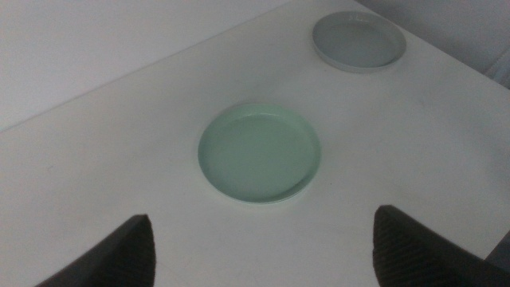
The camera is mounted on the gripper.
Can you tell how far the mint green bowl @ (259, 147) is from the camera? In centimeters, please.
About 57.8 cm from the camera.
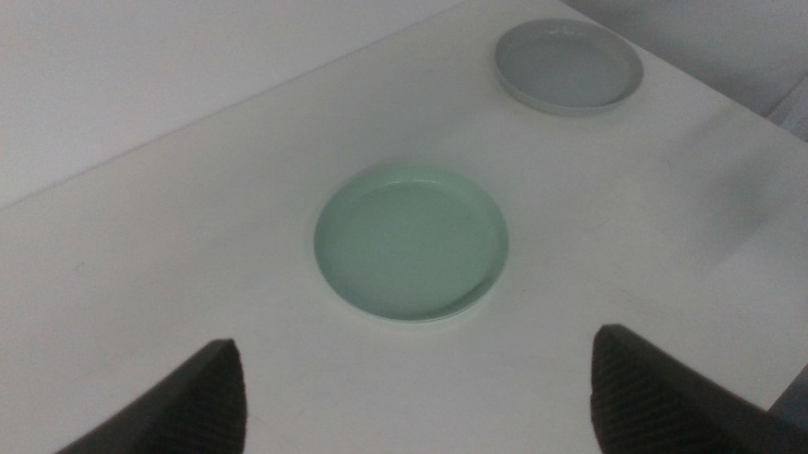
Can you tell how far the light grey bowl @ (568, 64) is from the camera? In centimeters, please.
About 74.8 cm from the camera.
